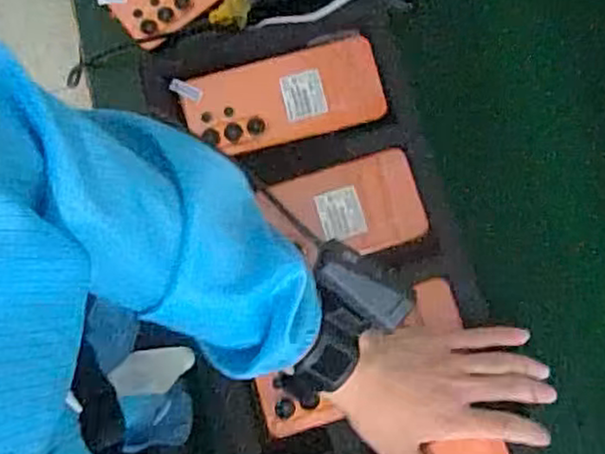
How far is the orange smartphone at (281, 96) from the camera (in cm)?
57.6
